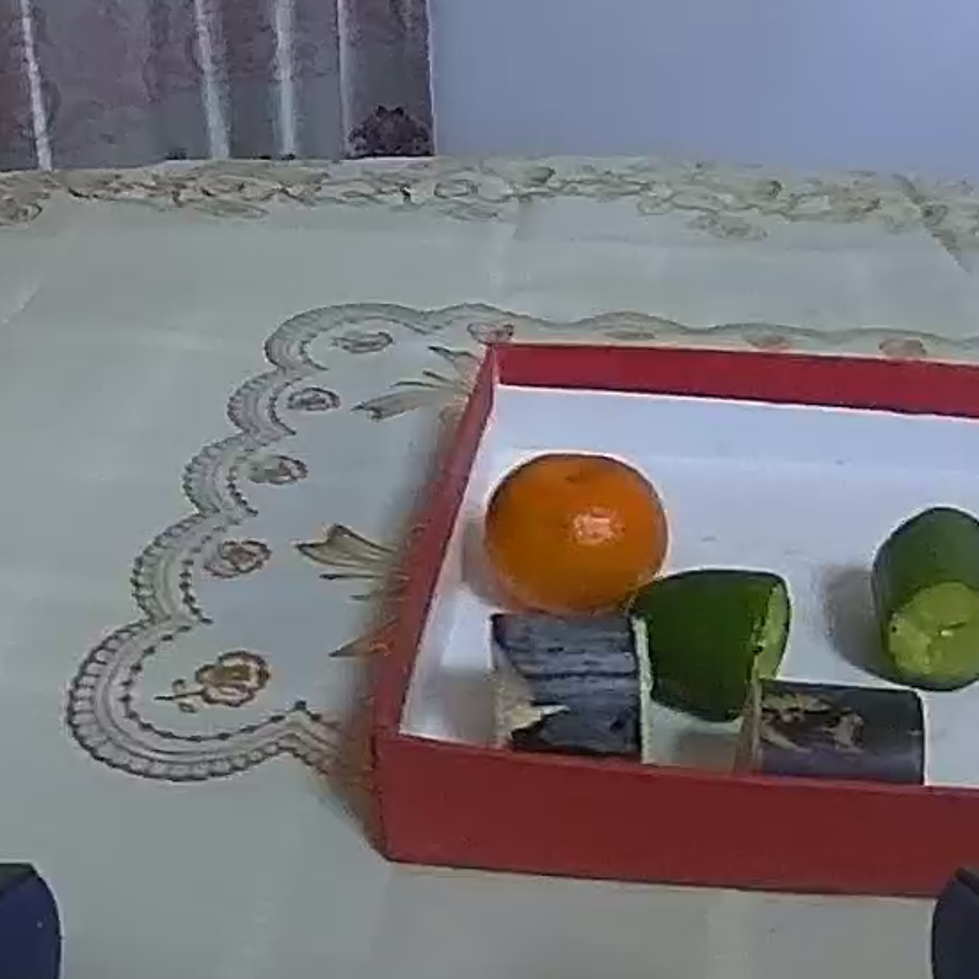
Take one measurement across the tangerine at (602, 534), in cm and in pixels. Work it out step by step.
True size ≈ 4.4 cm
Edges: (485, 534), (667, 534)
Apparent size = 667 − 485 = 182 px
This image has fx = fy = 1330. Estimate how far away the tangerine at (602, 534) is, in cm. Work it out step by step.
Distance = focal length × true size ÷ apparent size = 1330 × 4.4 ÷ 182 = 32.2 cm
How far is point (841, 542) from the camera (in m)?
0.357
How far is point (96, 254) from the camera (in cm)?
56.9
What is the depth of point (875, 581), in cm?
31.2
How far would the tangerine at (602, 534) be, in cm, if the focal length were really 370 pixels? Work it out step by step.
Distance = focal length × true size ÷ apparent size = 370 × 4.4 ÷ 182 = 8.9 cm
